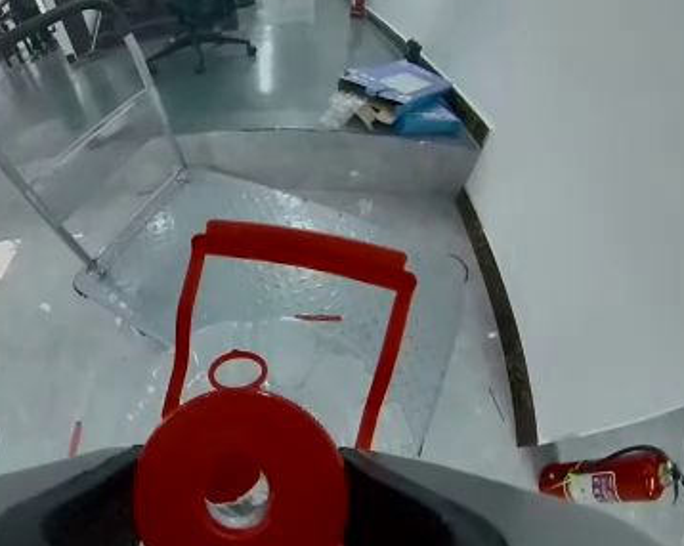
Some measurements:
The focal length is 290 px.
[INFO] pixel [88, 441] camera range (metres): 0.546
[INFO] pixel [264, 283] range from camera (metres): 0.755
[INFO] nearer of pixel [165, 533] and pixel [291, 151]: pixel [165, 533]
[INFO] closest between pixel [363, 176] and pixel [159, 46]: pixel [363, 176]
